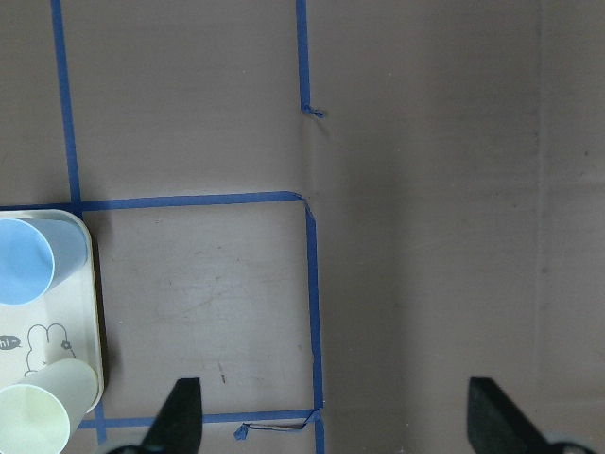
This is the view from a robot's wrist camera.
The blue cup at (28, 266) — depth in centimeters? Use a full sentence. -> The image puts the blue cup at (28, 266) at a depth of 44.3 centimeters.
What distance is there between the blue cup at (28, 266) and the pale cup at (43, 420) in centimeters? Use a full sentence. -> The estimated distance from the pale cup at (43, 420) to the blue cup at (28, 266) is 15.7 centimeters.
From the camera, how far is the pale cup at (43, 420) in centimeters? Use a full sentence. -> Looking through the camera, the pale cup at (43, 420) is about 44.1 centimeters away.
